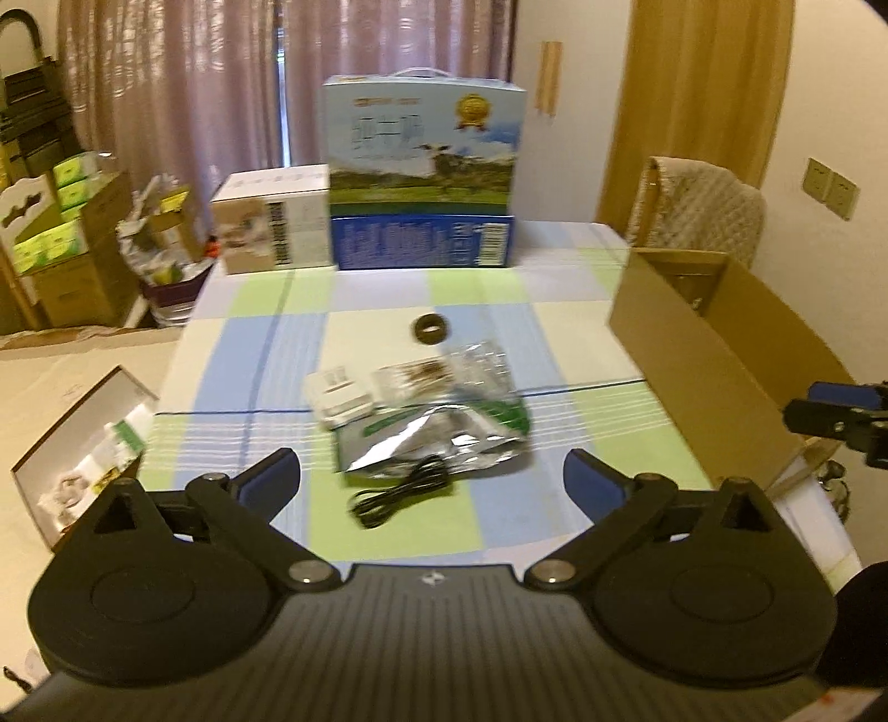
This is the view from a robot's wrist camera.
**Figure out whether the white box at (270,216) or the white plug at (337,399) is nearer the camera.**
The white plug

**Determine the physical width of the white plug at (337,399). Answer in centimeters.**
~5.3 centimeters

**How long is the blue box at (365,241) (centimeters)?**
~28.1 centimeters

